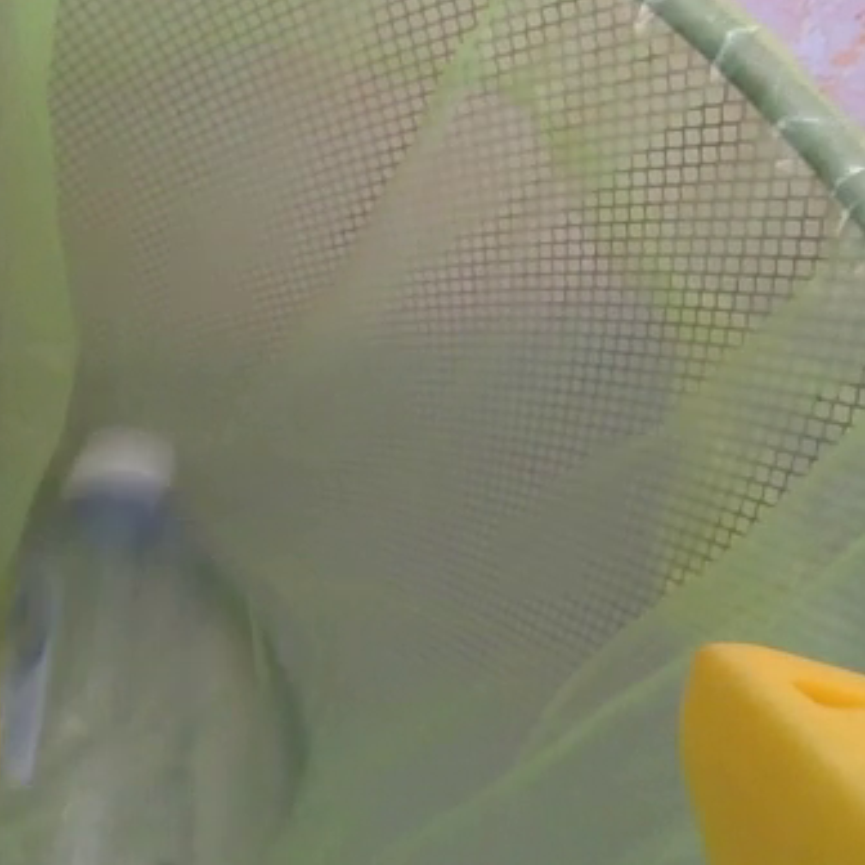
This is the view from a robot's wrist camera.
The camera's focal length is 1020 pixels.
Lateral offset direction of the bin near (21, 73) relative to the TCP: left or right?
Left
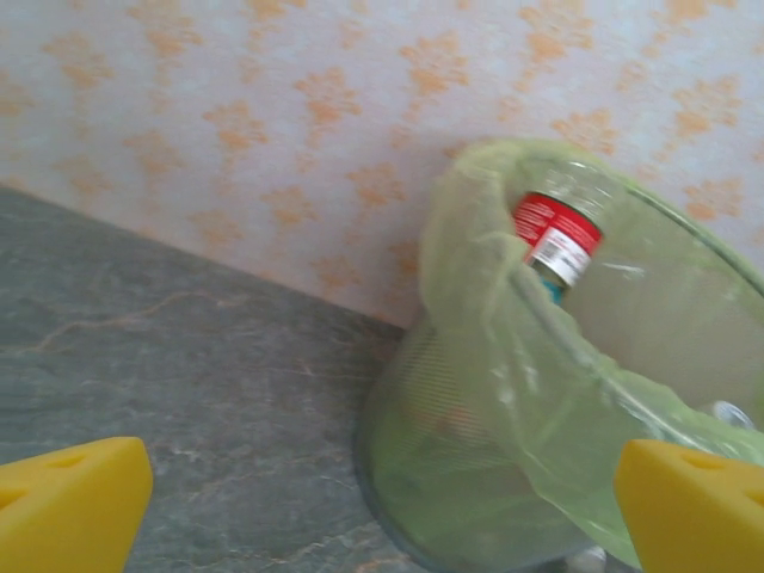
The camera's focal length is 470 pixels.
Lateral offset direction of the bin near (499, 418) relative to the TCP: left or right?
Right
